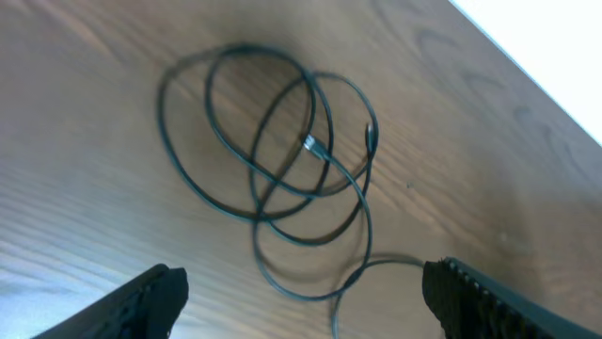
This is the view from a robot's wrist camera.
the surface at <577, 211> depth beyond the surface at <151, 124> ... 314 millimetres
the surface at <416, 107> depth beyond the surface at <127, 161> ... 157 millimetres
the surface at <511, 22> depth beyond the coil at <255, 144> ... 156 millimetres
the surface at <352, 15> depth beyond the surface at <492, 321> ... 309 millimetres
